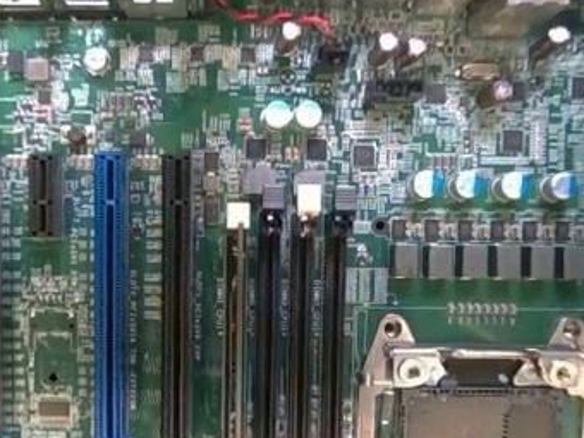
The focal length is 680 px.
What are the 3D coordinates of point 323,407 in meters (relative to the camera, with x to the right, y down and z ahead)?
(0.010, 0.059, 0.209)

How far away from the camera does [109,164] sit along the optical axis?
0.200m

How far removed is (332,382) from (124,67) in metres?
0.117

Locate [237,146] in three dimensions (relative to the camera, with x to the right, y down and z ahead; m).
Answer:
(-0.017, -0.022, 0.212)

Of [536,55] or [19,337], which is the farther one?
[536,55]

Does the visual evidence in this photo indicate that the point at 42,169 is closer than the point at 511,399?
Yes

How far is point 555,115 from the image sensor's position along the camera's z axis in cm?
22.4

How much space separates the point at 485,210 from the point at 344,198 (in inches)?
2.01

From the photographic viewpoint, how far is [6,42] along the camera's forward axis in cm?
20.5

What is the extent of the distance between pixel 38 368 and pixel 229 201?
0.080m

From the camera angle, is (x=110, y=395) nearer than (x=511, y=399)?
Yes

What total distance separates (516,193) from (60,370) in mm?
149

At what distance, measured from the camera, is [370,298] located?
214 millimetres

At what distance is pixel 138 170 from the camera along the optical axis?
0.208m

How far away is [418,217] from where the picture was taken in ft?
0.713

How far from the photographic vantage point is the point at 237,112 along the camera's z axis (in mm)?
213

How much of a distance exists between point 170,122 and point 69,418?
0.098 meters

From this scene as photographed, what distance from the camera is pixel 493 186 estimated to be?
0.219m

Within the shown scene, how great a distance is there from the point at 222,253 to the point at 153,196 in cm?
2.8

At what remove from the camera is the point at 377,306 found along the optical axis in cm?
21.5

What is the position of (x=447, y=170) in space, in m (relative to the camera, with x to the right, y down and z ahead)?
(0.047, -0.014, 0.219)
